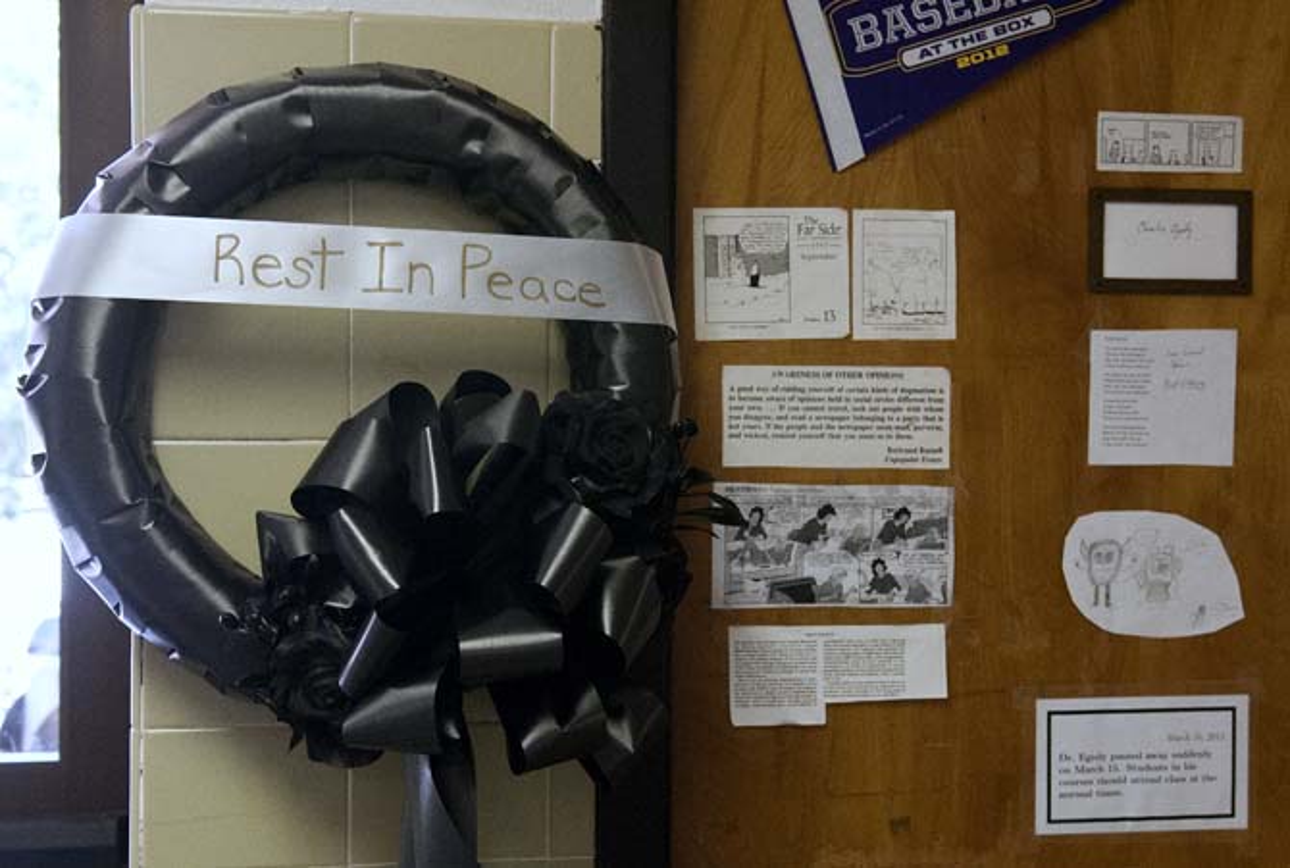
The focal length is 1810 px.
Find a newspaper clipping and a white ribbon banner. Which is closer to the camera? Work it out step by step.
Newspaper clipping: pixel (836, 547), depth ≈ 154.0 cm
White ribbon banner: pixel (355, 266), depth ≈ 136.7 cm
Depths: 136.7 < 154.0
Closer: white ribbon banner
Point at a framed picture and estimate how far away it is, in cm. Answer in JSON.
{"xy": [1171, 241], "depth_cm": 157.3}
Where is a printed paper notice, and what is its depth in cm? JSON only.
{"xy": [836, 416], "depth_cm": 153.6}
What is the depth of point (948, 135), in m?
1.54
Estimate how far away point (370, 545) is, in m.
1.26
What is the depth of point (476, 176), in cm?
138.7
